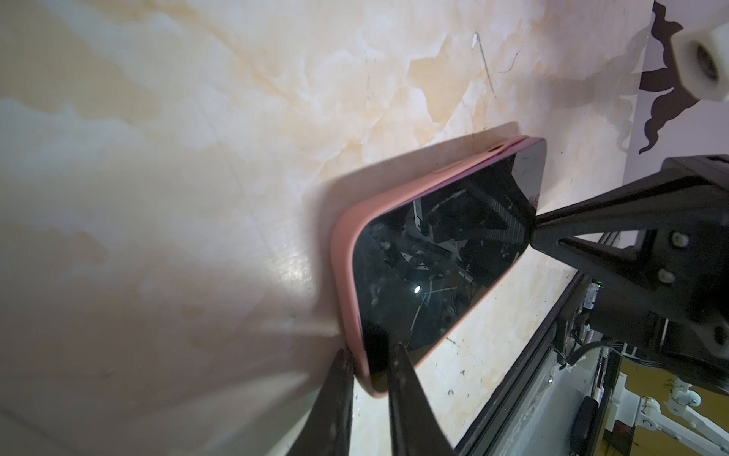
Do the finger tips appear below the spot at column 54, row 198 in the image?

Yes.

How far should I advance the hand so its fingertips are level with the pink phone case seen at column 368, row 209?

1.2cm ahead.

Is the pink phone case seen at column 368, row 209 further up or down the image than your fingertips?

The pink phone case seen at column 368, row 209 is further up in the image.

